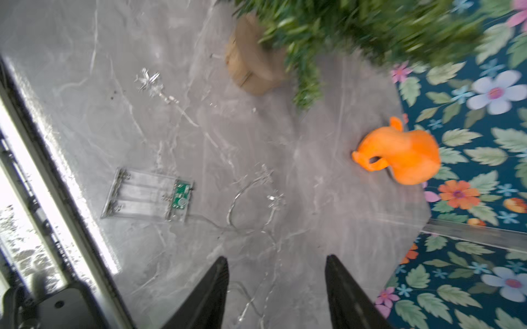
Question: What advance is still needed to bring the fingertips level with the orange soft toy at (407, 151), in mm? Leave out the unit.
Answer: 295

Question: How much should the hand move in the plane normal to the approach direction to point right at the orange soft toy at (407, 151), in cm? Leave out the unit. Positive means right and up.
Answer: (28.0, -7.0)

